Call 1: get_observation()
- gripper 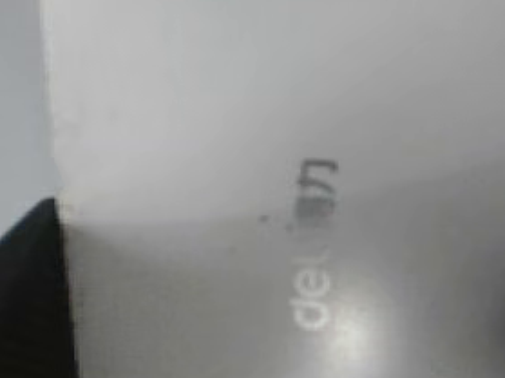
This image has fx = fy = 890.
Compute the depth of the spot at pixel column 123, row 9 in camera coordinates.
9.2 cm
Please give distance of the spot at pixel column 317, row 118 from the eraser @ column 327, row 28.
1.0 cm
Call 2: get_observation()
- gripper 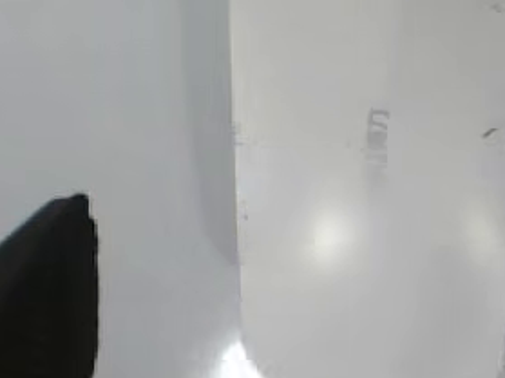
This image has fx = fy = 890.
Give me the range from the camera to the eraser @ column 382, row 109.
18.9 cm
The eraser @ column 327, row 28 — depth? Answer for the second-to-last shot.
9.0 cm
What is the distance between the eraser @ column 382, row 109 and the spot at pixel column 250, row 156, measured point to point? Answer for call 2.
3.2 cm
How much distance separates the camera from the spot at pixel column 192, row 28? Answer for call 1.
9.2 cm
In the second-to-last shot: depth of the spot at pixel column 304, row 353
10.9 cm
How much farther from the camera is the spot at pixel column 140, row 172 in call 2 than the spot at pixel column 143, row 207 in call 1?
12.8 cm
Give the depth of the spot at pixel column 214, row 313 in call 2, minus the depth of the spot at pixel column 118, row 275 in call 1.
13.9 cm
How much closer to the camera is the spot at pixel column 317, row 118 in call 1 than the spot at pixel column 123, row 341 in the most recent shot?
16.0 cm
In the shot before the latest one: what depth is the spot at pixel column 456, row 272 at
10.2 cm
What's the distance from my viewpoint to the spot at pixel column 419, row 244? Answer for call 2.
20.2 cm
